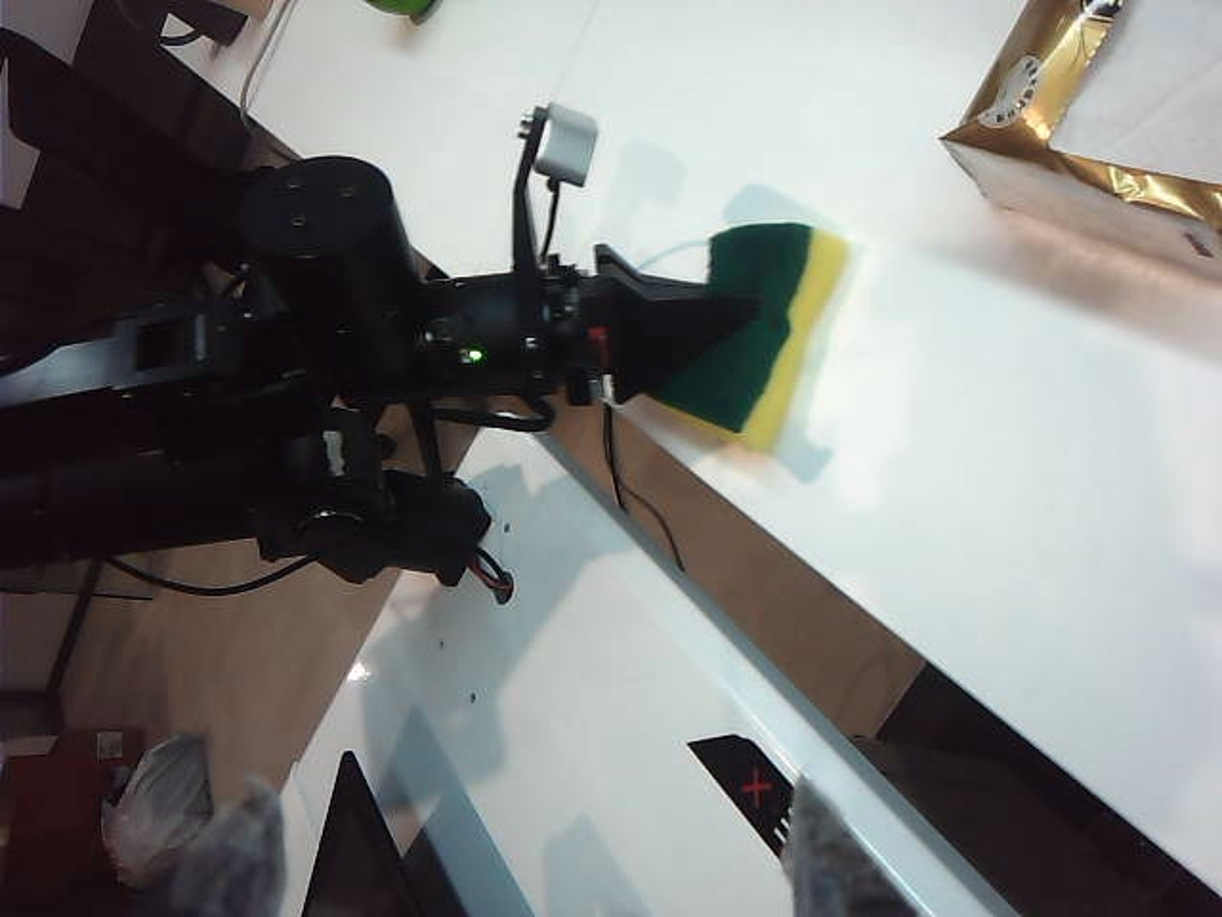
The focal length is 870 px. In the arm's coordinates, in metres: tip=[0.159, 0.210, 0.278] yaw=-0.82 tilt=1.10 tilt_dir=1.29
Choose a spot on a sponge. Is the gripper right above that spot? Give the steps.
Sponge: at (781, 325)
Where the gripper would land: (1192, 772)
Gap right in the picture ≈ -0.136 m
Gap up in the picture ≈ 0.195 m
Picture right, in the arm's axes = (cos(yaw), sin(yaw)) = (cos(-0.82), sin(-0.82)) = (0.682, -0.731)
Picture up, in the arm's axes = (-sin(yaw), cos(yaw)) = (0.731, 0.682)
Move = gap right * picture right + gap up * picture up = -0.136 * (0.682, -0.731) + 0.195 * (0.731, 0.682) = (0.050, 0.232) m
Goal = tip + move = (0.159, 0.210) + (0.050, 0.232) = (0.209, 0.442) m
Distance to move = sqrt(0.050^2 + 0.232^2) = 0.237 m
Lined up (within 0.02 m)? 0.237 >= 0.02, so no
